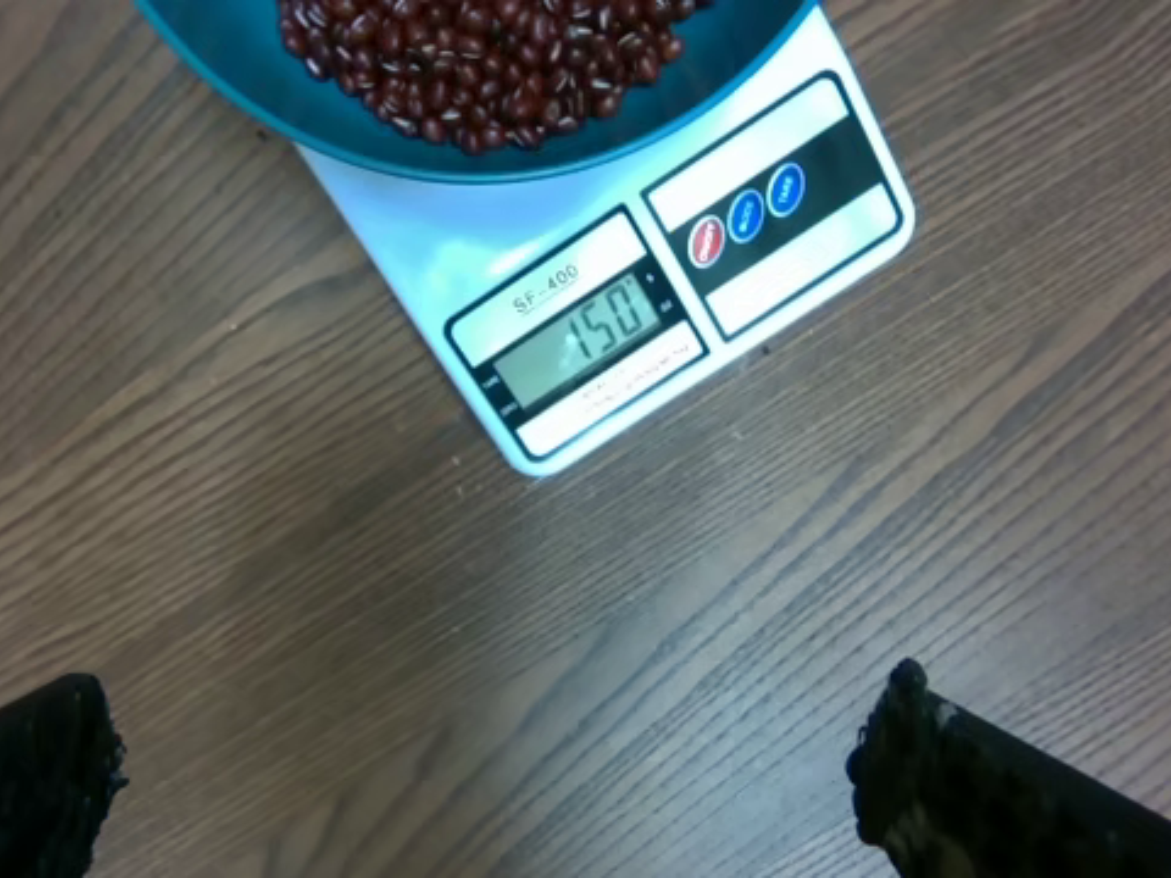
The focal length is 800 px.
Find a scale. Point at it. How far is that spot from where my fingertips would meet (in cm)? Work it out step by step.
Where the fingertips would meet: at (495, 722), depth: about 9.5 cm
Scale: at (594, 281), depth: about 24.8 cm
Forward = object depth - fingertip depth = 24.8 - 9.5 = 15.3 cm
Right of the fingertips: about 2.9 cm
Down from the fingertips: about -8.4 cm
Total distance = sqrt(forward^2 + right^2 + down^2) = sqrt(15.3^2 + 2.9^2 + (-8.4)^2) = 17.7 cm
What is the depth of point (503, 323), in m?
0.250
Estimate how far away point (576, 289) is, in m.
0.249
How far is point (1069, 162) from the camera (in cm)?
26.4
